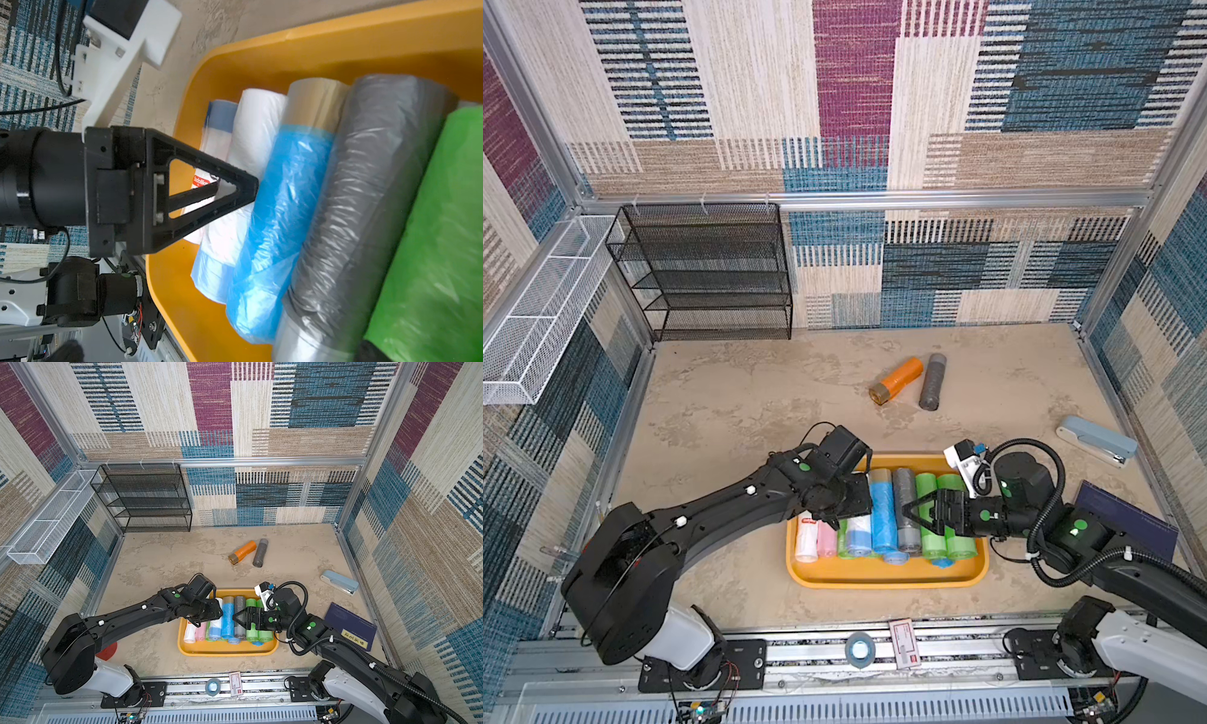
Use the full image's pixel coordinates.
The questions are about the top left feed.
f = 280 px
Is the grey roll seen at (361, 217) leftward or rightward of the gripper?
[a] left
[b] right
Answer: [b]
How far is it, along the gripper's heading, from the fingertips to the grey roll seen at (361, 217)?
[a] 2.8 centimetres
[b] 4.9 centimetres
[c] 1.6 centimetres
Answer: [b]
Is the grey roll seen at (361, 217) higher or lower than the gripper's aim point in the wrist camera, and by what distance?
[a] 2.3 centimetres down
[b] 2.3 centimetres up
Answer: [b]
